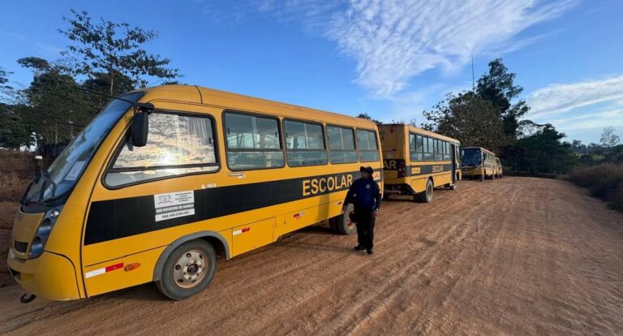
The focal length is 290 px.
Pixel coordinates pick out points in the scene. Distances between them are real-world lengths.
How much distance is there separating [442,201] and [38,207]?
12.2 m

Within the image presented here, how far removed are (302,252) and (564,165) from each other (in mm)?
47143

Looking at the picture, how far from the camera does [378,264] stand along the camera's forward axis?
4902 mm

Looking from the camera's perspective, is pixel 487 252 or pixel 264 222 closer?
pixel 264 222

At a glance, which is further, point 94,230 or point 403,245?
point 403,245

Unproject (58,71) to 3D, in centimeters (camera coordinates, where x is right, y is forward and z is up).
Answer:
(-1279, 1456, 485)

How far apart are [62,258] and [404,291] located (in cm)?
391

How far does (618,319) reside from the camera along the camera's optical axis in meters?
3.36

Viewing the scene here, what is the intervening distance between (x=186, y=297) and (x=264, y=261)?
1560mm

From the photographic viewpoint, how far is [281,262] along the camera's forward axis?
496cm

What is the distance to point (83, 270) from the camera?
2.81 meters

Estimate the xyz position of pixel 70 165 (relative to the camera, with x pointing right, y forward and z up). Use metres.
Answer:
(-2.62, 3.14, 0.03)

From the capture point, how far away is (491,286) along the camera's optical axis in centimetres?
415

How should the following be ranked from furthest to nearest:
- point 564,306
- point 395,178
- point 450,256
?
point 395,178
point 450,256
point 564,306

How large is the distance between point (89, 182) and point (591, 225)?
38.3 ft

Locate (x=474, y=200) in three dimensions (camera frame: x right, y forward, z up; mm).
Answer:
(6846, 12148, -1383)

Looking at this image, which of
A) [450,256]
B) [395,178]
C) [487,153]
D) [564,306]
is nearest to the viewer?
[564,306]

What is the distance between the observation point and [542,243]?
6.22 metres

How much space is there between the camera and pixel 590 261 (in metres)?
5.25

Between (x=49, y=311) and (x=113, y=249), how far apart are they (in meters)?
1.36

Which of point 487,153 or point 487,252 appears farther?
point 487,153

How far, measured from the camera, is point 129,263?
3094mm

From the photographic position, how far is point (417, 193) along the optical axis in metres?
10.9
